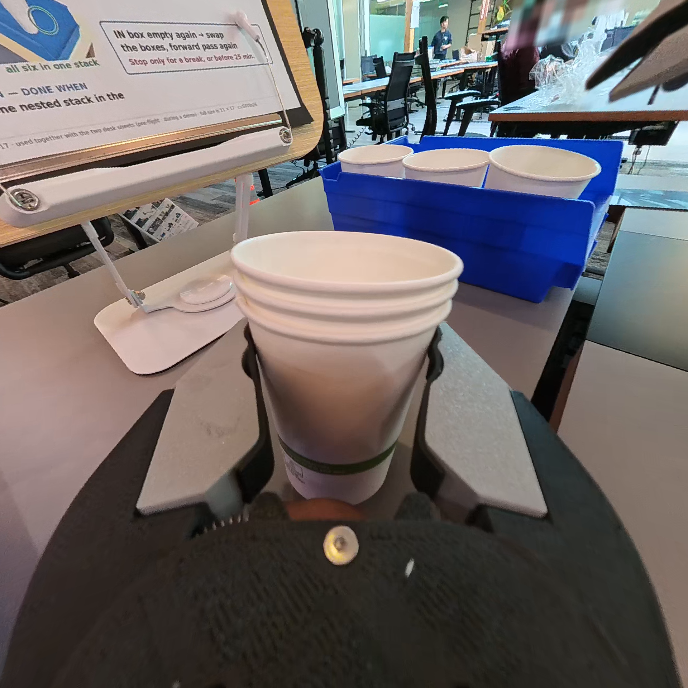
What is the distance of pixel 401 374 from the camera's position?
4.22 inches

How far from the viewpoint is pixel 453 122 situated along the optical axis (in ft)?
16.34

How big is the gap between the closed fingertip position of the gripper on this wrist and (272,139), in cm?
19.7

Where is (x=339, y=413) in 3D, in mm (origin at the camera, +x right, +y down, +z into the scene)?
(-2, 27, 110)

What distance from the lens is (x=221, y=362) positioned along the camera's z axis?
9.8 cm

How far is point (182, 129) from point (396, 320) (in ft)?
0.81

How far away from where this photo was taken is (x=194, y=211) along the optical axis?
3.03m

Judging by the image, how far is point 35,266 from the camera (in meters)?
1.36

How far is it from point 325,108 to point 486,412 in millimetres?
864

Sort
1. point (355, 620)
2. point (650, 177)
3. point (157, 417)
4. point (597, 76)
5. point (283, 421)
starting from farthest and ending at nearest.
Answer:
1. point (650, 177)
2. point (597, 76)
3. point (283, 421)
4. point (157, 417)
5. point (355, 620)

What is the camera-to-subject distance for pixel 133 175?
192 millimetres

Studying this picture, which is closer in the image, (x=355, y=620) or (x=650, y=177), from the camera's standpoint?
(x=355, y=620)

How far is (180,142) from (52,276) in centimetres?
286.9

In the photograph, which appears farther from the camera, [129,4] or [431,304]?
[129,4]

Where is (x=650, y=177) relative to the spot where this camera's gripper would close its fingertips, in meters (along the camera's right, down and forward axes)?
(0.547, -0.282, 0.362)

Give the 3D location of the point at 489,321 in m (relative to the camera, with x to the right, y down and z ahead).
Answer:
(0.142, -0.022, 0.281)

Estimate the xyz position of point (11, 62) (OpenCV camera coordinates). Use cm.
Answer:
(-19.1, -16.2, 16.6)

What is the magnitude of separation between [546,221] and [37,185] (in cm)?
35.2

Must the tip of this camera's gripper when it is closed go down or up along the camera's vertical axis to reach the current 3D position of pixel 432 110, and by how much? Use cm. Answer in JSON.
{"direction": "up", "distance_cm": 150.4}

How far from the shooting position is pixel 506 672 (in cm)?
3.8

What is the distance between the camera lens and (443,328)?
0.387 feet

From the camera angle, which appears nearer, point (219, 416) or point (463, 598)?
point (463, 598)

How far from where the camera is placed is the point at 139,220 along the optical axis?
6.305 ft

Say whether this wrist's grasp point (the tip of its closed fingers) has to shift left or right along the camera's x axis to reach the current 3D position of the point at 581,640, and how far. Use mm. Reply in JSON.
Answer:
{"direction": "right", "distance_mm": 33}

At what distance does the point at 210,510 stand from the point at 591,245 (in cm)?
35.6

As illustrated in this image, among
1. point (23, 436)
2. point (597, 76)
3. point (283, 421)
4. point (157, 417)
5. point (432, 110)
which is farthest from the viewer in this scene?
point (432, 110)

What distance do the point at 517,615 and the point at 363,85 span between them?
13.827 ft
